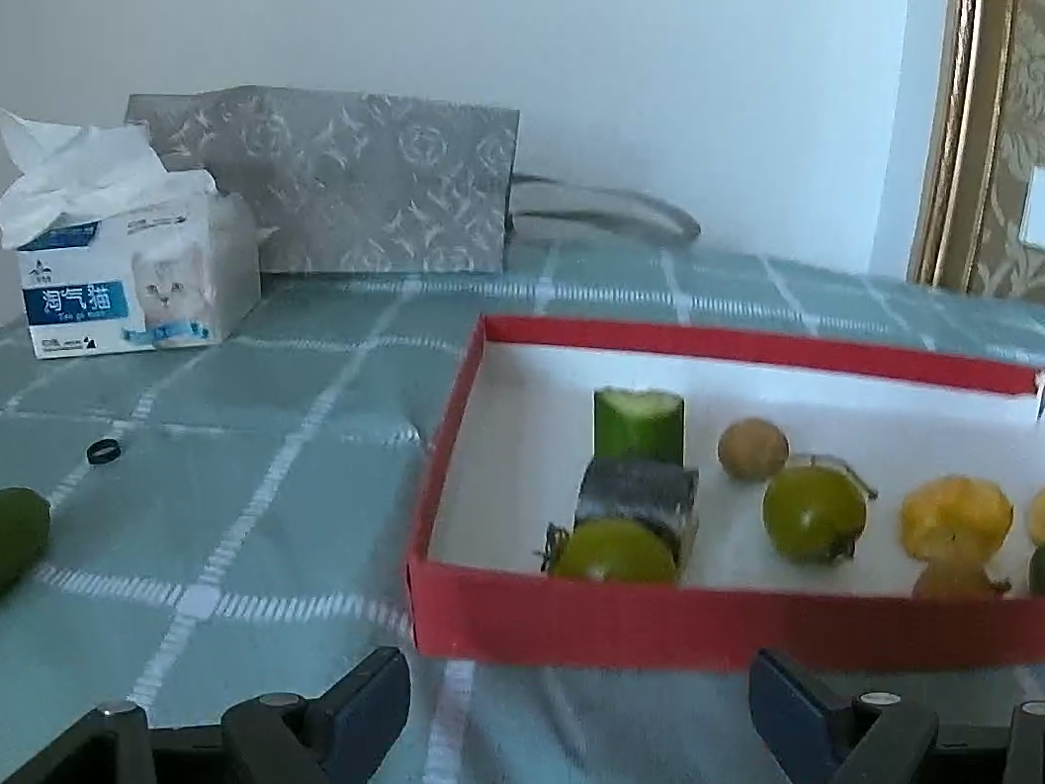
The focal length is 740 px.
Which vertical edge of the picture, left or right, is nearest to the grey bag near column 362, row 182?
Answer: left
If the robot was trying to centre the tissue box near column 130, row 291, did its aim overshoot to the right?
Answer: yes
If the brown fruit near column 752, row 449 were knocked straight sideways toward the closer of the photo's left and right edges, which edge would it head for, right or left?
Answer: right
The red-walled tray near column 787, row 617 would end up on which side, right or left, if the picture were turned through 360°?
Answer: right
